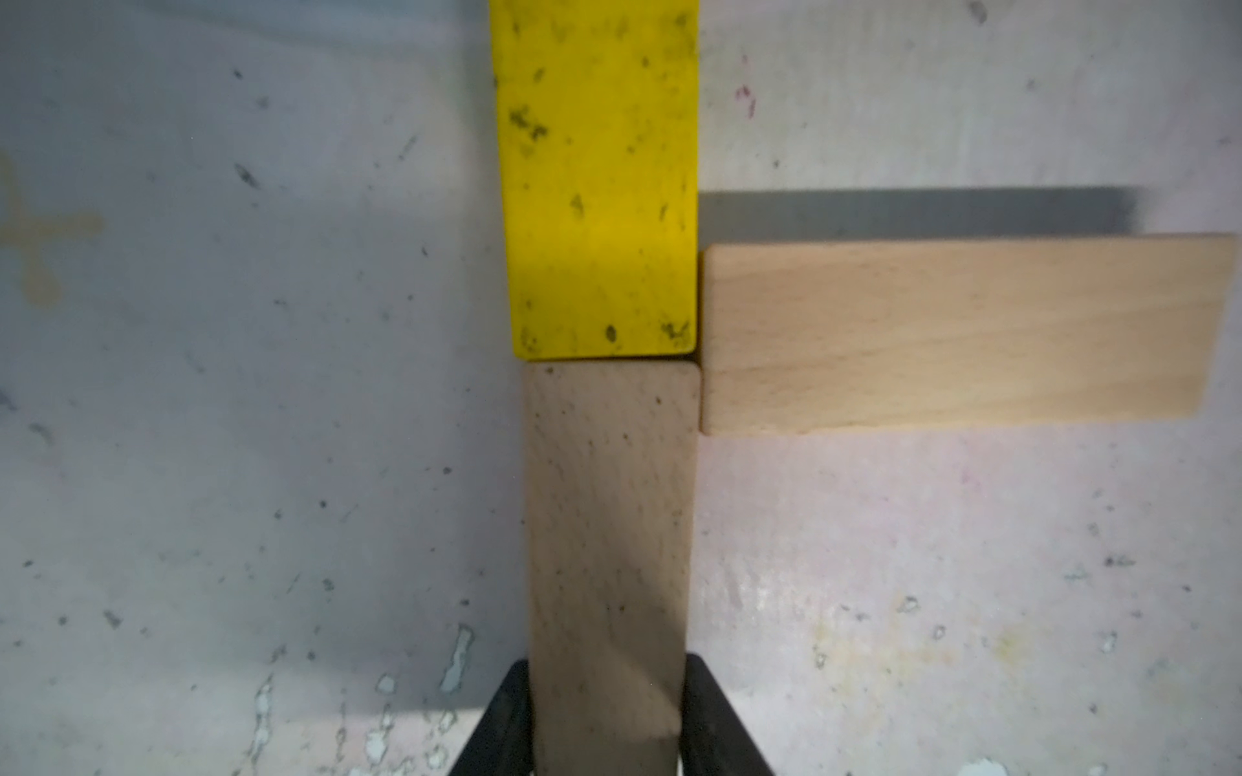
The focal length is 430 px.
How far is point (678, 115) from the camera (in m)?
0.065
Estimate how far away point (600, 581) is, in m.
0.076
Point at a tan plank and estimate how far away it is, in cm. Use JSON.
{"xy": [980, 332], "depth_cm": 7.3}
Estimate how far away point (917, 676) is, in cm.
10.0
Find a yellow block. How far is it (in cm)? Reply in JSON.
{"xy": [597, 63], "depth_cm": 6.3}
